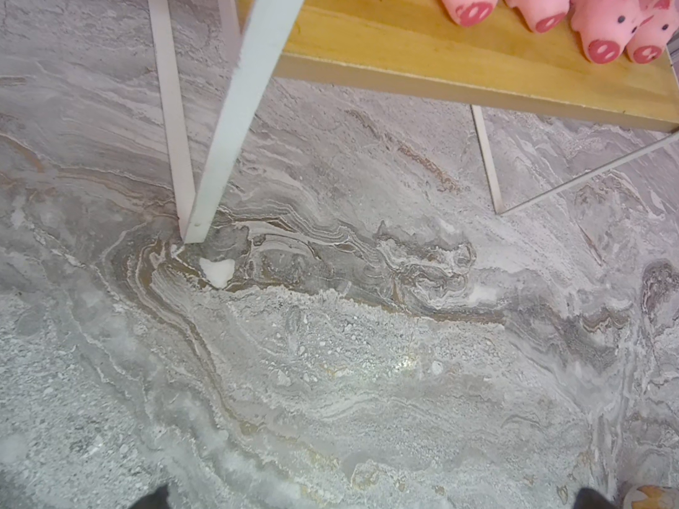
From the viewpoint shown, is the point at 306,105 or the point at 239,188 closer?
the point at 239,188

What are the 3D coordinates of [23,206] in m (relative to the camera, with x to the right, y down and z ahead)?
(-0.165, -0.023, 0.235)

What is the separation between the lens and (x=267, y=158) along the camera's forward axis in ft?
1.00

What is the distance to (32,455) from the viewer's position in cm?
20.9

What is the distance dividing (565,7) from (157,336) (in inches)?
10.22

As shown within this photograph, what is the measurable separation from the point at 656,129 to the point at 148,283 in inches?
12.80

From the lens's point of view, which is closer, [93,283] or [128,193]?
[93,283]

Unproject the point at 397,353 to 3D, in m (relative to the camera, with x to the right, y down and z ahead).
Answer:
(0.045, 0.071, 0.310)

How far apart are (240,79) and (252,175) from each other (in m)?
0.17

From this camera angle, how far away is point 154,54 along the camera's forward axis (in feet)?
0.94

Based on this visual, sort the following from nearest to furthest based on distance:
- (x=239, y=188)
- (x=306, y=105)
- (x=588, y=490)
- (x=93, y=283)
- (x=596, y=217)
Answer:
(x=588, y=490)
(x=93, y=283)
(x=239, y=188)
(x=306, y=105)
(x=596, y=217)

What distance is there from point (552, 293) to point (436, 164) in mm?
173

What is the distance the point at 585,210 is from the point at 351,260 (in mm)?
320

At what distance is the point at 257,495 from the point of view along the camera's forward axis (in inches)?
9.63

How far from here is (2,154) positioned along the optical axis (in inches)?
9.33

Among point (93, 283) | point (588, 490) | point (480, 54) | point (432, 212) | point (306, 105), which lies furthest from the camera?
point (432, 212)

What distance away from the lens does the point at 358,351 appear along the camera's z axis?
29.6cm

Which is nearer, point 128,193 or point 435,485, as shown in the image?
point 128,193

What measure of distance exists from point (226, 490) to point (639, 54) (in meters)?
0.33

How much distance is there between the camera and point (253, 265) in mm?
280

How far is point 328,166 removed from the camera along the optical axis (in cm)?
32.6

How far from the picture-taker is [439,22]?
0.17 m

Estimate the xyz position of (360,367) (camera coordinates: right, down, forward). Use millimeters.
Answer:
(16, 76, 294)
